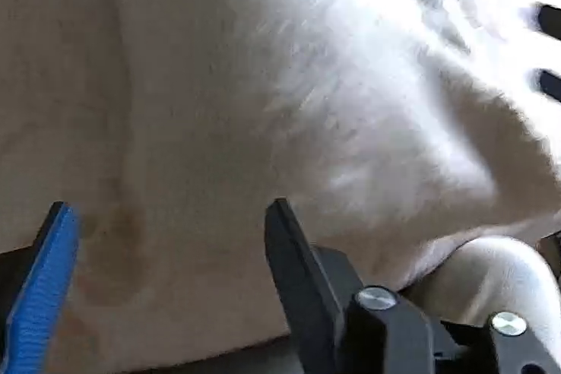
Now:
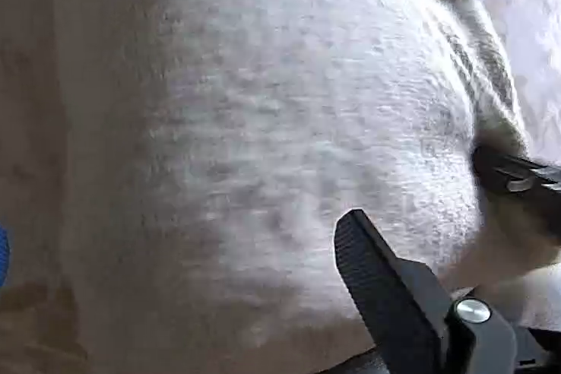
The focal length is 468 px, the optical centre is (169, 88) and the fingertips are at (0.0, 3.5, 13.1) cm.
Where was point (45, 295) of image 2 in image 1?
[98, 226]
